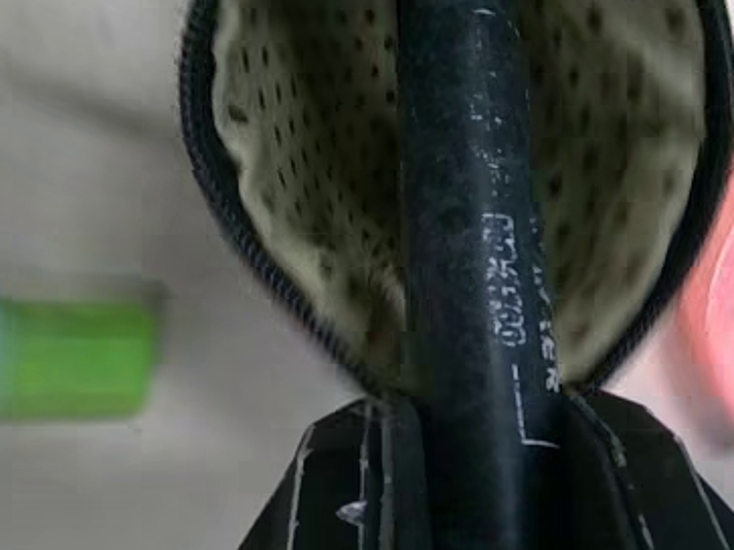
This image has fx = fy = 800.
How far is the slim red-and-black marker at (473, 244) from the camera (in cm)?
10.1
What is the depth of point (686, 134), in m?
0.123
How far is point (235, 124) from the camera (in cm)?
12.3
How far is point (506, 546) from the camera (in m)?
0.085
